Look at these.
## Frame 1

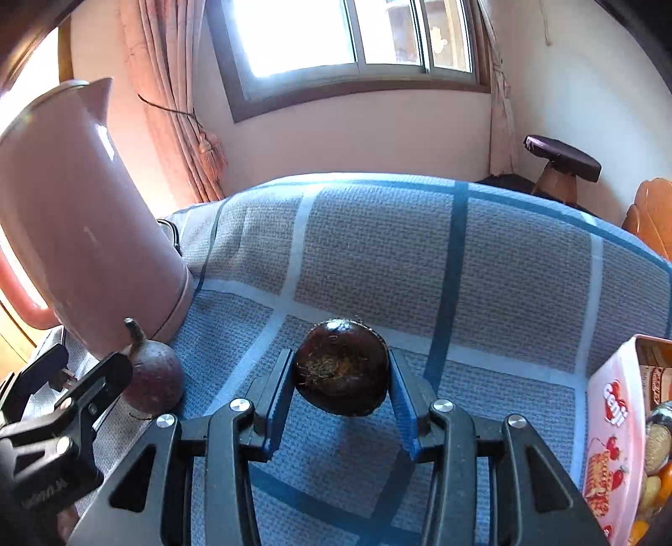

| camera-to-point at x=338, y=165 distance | 1039 mm. |
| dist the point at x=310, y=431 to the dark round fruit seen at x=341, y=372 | 47 mm. |
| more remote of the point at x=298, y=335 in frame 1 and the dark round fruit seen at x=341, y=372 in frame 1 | The point at x=298, y=335 in frame 1. |
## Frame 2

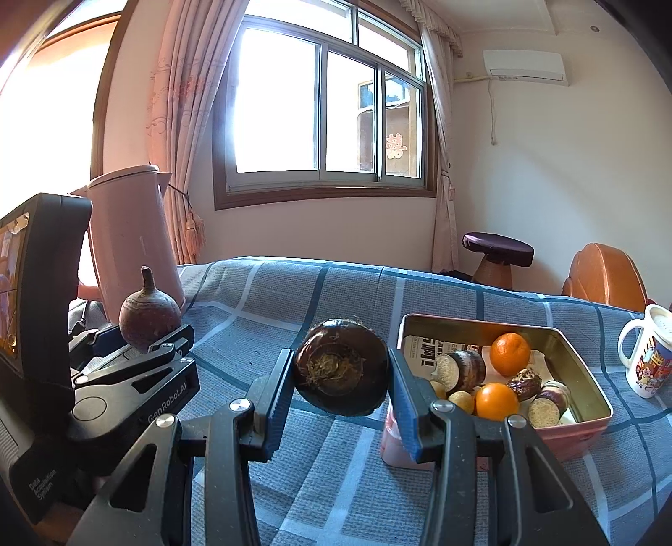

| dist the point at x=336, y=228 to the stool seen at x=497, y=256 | 1200 mm. |
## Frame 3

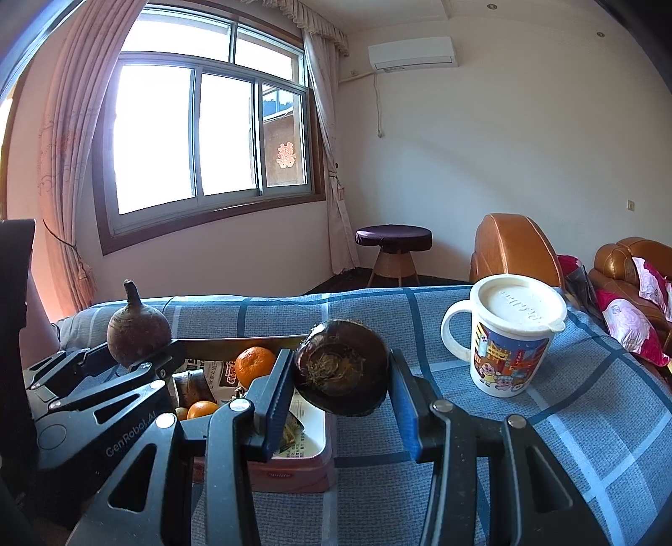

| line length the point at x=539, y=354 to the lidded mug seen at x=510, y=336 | 41 mm. |
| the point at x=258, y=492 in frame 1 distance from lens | 95 mm. |
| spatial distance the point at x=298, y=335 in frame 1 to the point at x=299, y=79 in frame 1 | 1059 mm. |
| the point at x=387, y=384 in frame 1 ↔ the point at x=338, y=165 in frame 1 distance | 1100 mm. |
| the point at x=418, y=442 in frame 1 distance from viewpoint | 65 mm. |
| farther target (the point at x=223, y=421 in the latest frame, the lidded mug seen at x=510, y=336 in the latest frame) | The lidded mug seen at x=510, y=336 in the latest frame. |
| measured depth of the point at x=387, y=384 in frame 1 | 107 mm. |
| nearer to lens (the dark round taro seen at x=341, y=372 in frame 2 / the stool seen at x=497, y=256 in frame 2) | The dark round taro. |
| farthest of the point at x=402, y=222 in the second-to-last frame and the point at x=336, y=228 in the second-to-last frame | The point at x=402, y=222 in the second-to-last frame. |
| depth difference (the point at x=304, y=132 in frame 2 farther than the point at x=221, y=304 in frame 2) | 889 mm. |
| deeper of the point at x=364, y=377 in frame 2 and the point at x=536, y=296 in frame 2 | The point at x=536, y=296 in frame 2. |
